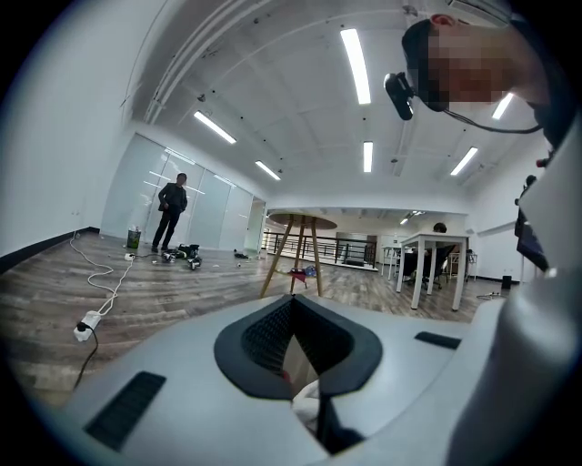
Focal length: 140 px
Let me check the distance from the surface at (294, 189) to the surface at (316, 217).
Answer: ~17 feet
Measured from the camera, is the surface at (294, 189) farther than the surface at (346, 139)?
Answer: yes
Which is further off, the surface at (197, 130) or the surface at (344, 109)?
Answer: the surface at (197, 130)
